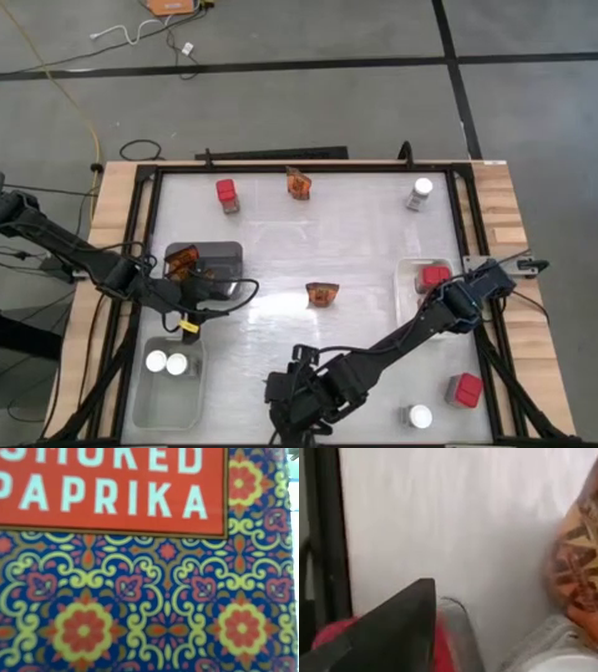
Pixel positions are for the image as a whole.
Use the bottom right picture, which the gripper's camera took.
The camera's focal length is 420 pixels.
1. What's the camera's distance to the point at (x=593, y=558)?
13.8cm
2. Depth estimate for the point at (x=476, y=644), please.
22.9cm
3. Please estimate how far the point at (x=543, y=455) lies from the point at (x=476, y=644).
11.0cm
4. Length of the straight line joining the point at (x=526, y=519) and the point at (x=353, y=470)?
10.5cm
